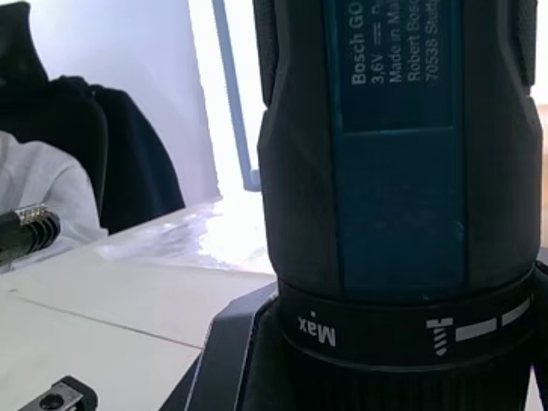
pixel (396, 135) distance from viewpoint (cm): 6.6
distant one of pixel (387, 52), pixel (82, 337): pixel (82, 337)
camera range to pixel (301, 145) (cm): 7.0
